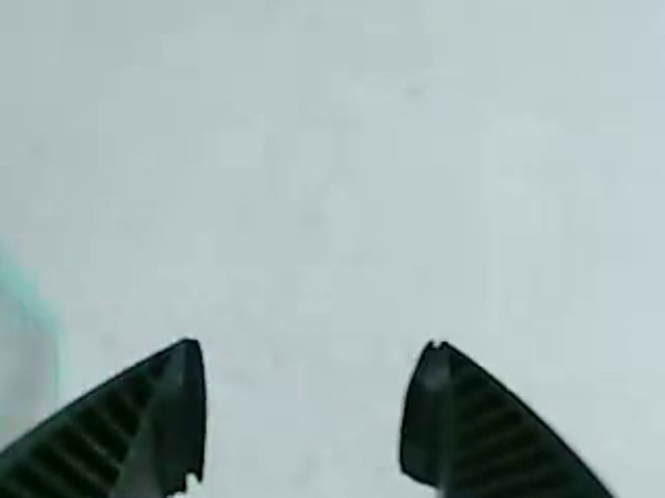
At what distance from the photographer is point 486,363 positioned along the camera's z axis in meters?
0.37

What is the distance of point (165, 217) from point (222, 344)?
0.05 metres

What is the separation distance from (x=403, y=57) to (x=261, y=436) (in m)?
0.16

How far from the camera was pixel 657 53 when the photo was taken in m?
0.41

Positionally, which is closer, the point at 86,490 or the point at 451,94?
the point at 86,490

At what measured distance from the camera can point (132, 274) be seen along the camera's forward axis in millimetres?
354

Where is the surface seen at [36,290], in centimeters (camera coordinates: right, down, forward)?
(-11.1, 1.6, 34.7)

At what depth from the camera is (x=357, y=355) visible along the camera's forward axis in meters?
0.36

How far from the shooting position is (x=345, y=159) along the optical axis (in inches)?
14.87

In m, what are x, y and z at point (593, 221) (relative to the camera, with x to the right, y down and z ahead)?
(0.101, -0.011, 0.387)

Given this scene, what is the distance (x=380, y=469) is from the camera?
13.77 inches

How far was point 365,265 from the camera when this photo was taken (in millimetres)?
368

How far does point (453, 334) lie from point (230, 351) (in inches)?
3.33

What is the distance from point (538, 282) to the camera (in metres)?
0.38

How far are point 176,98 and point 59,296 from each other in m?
0.09

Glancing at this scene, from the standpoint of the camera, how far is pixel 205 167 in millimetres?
369

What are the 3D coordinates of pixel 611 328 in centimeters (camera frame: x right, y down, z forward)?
(10.5, 3.0, 37.7)

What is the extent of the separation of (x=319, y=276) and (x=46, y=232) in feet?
0.35

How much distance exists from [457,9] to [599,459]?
18.7 centimetres

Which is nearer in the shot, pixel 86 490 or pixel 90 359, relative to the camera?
pixel 86 490
